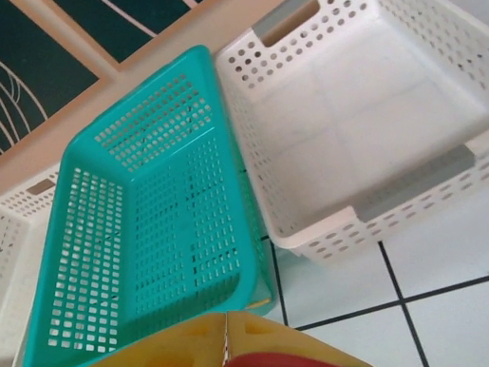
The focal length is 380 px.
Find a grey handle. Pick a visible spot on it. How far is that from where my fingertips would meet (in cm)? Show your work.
Where the fingertips would meet: at (227, 331), depth ≈ 9.3 cm
Grey handle: at (457, 161), depth ≈ 23.5 cm
Ahead = object depth - fingertip depth = 23.5 - 9.3 = 14.2 cm
Right of the fingertips ≈ 14.8 cm
Down from the fingertips ≈ -5.5 cm
Distance = √(ahead² + right² + down²) = √(14.2² + 14.8² + (-5.5)²) = 21.2 cm
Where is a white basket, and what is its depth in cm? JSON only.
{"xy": [378, 112], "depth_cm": 38.4}
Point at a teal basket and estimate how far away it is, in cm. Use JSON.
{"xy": [153, 246], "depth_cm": 48.5}
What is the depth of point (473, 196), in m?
0.297
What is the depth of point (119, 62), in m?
0.565
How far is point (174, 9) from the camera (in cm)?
51.1
